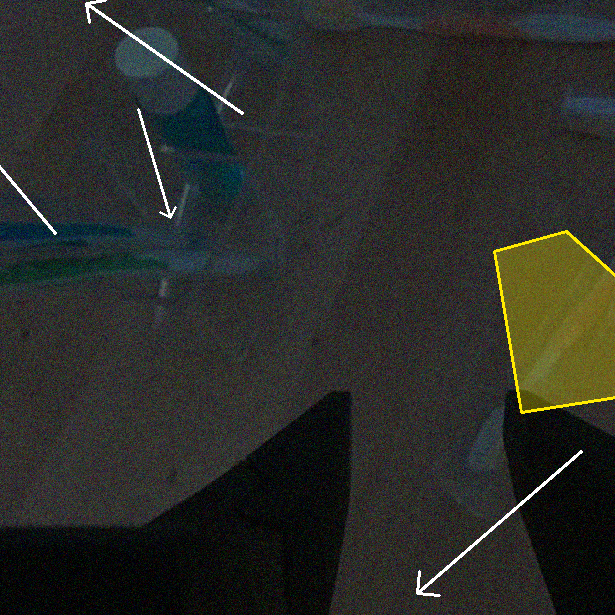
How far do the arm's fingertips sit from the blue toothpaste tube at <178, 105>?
157 mm
